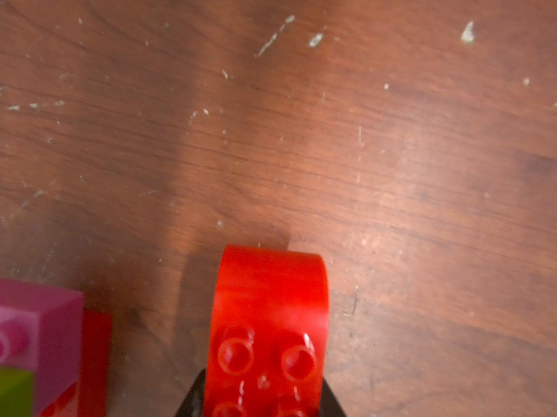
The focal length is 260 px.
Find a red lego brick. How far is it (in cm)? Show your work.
Pixel: (262, 352)
Edge pixels: (210, 339), (324, 352)
Apparent span = √((324 − 210)² + (352 − 339)²) = 115 px
Real span ≈ 3.1 cm
Distance from the camera = focal length × real span / apparent span = 260 × 3.1 / 115 = 7.0 cm
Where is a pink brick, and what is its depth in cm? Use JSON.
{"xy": [8, 323], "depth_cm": 7.5}
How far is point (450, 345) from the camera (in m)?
0.11
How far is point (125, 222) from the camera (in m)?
0.11
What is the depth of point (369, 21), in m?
0.10
